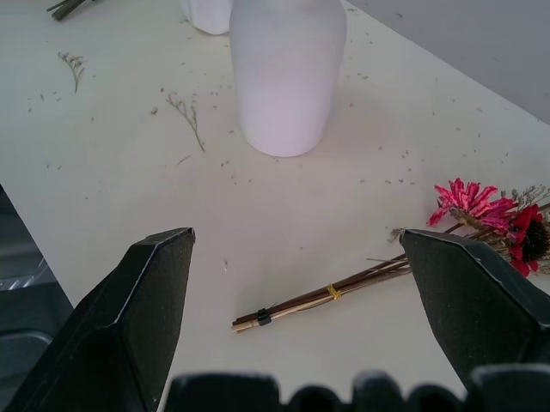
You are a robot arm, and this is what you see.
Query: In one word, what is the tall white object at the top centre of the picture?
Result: Vase
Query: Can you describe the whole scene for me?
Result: A dark two-fingered gripper is over a pale tabletop, with a tied bundle of red and pink flowers lying near its right finger. A smooth white vase-like container stands toward the back, with part of another white object behind it. Small dry sprigs and crumbs are scattered across the table.
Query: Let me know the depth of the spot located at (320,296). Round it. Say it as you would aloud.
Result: twenty-two centimetres
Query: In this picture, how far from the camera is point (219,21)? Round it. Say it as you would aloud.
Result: thirty-four centimetres
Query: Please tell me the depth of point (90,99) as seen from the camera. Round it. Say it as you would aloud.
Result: thirty-one centimetres
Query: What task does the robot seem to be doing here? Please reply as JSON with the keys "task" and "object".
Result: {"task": "picking up or arranging flowers, possibly to put in a vase", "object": "bundle of flowers with tied stems"}
